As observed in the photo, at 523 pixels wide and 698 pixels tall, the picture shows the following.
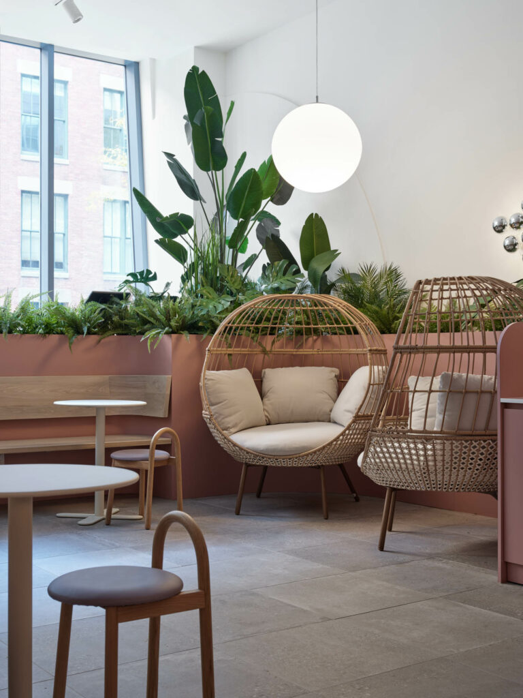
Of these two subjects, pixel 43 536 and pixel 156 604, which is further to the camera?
pixel 43 536

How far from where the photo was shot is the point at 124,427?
541cm

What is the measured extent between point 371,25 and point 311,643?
521cm

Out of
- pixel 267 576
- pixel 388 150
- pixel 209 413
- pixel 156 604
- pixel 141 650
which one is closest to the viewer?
pixel 156 604

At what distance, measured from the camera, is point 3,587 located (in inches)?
121

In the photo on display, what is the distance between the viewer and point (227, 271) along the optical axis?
229 inches

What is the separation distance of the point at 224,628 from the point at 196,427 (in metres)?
2.70

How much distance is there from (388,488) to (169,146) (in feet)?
17.4

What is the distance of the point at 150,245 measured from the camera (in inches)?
329

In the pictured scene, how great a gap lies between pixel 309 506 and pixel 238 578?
67.2 inches

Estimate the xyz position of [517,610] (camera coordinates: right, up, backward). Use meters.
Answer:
(0.94, -0.96, -2.82)

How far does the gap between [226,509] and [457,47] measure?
360 centimetres

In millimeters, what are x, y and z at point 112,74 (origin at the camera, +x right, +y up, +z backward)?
(-1621, 2986, -8367)

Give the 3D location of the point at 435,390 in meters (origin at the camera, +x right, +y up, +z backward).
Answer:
(0.83, -0.20, -3.67)

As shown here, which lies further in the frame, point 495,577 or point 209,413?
point 209,413

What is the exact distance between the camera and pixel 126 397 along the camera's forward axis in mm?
5305

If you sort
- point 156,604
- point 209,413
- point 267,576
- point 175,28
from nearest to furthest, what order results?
point 156,604, point 267,576, point 209,413, point 175,28

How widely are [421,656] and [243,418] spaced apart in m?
2.58

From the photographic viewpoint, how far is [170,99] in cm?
807

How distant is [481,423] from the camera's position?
142 inches

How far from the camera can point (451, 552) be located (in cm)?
370

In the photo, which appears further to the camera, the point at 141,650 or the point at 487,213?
the point at 487,213

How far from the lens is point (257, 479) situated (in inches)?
215
